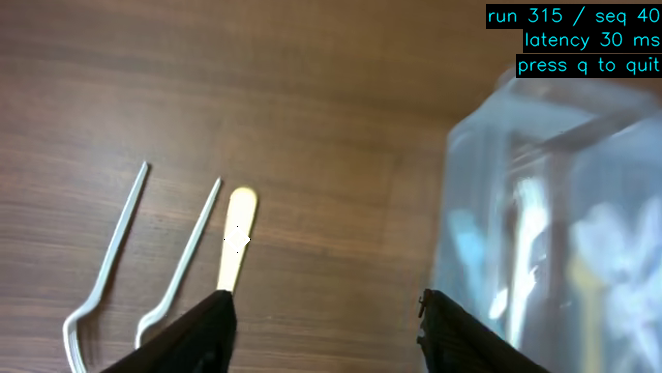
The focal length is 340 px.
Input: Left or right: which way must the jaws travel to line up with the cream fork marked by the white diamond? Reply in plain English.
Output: Going by the photo, left.
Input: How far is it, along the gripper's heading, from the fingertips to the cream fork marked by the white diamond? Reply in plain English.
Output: 0.167 meters forward.
